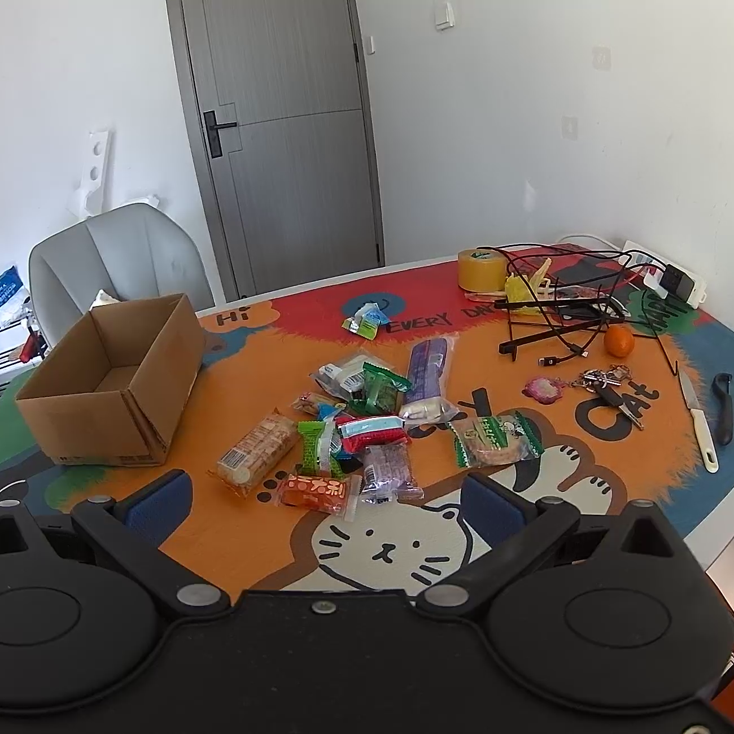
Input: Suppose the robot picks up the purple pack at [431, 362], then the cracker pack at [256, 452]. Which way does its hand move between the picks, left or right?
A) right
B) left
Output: B)
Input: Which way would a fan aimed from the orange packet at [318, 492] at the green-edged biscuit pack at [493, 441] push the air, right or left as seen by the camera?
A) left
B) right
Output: B)
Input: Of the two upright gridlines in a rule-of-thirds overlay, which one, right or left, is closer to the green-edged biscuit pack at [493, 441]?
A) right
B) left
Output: A)
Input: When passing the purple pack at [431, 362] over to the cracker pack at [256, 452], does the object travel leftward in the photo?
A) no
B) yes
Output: B)
